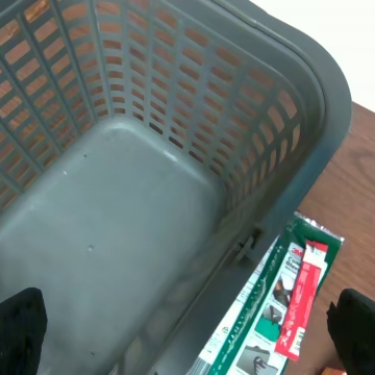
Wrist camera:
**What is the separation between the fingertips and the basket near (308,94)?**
0.222 meters.

